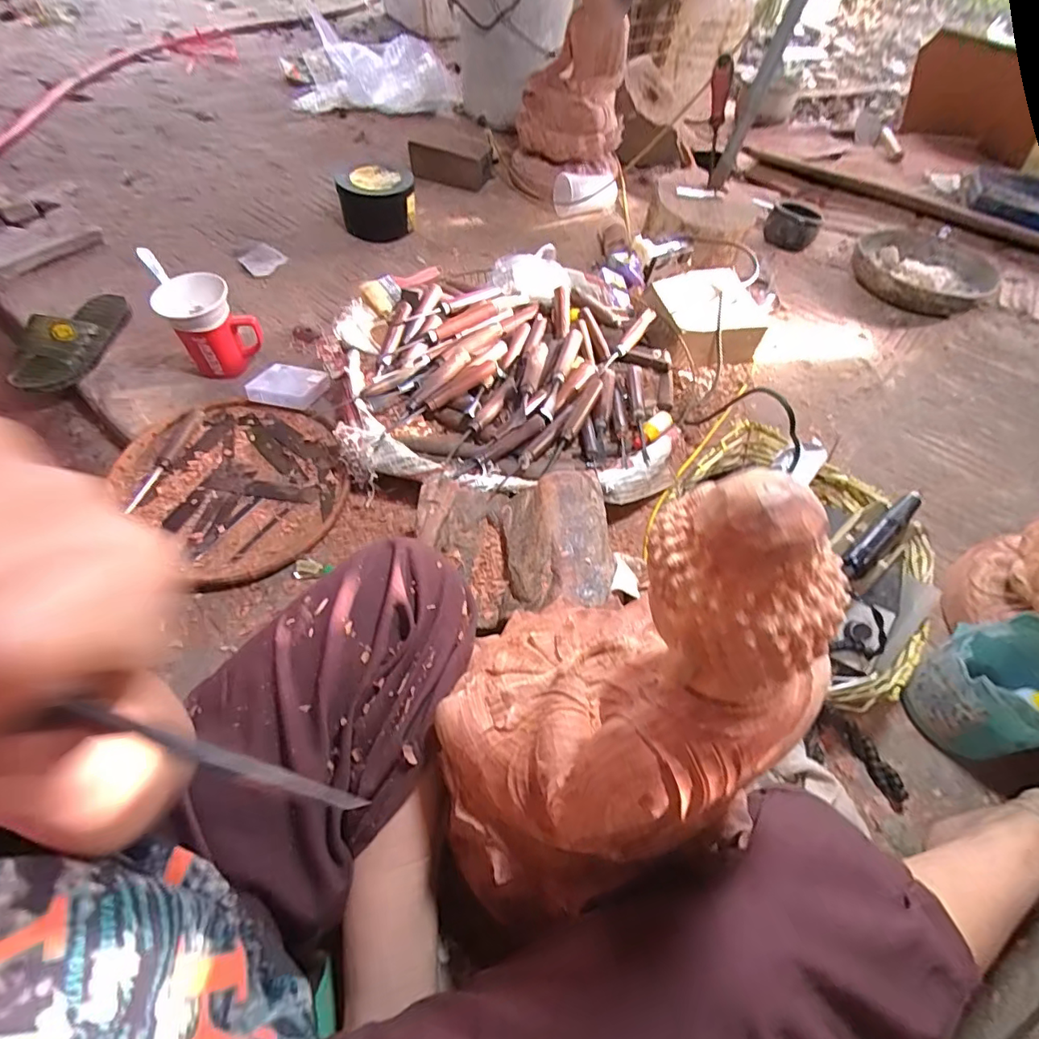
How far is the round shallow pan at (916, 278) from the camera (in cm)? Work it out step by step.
Endpoints: (854, 246), (996, 294)
Physical size ≈ 30.1 cm
Size in the image = √((996 - 854)² + (294 - 246)²) = 150 px
Focal length ≈ 510 px
Depth = focal length × physical size / size in the image = 510 × 30.1 / 150 = 102.3 cm
